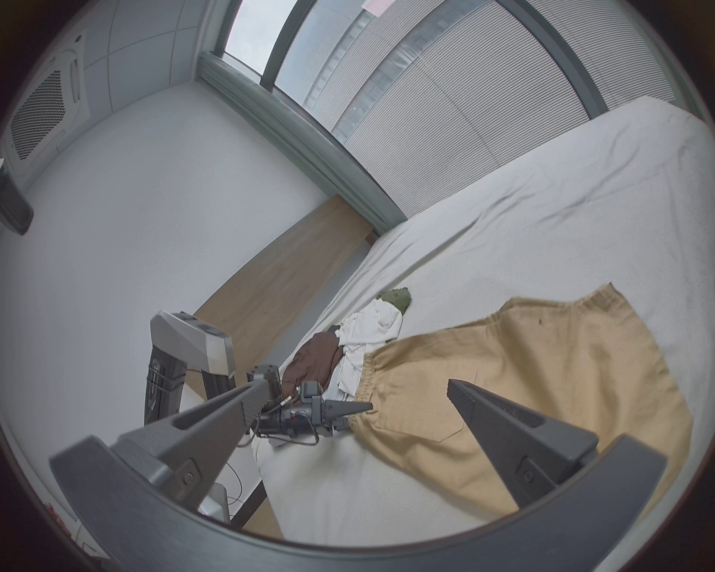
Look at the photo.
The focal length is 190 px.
### How far is point [282, 342] from me, looking through this camera? Report lengths in inches. Return JSON.
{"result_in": 36.8}

### What's the depth of point [260, 140] in this frame? Report lengths in inches. Return JSON.
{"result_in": 46.7}

### i need the depth for point [436, 355]
Report lengths in inches. Return JSON.
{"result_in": 11.3}

### Point [224, 172] and point [453, 126]: which one is nearer to the camera? Return JSON.
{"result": "point [453, 126]"}

### What depth does the camera see point [443, 196] at? Report lengths in inches. Return JSON.
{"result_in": 43.5}

### How far away from the viewer does point [270, 348] sit? Report lengths in inches. Return JSON.
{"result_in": 35.0}

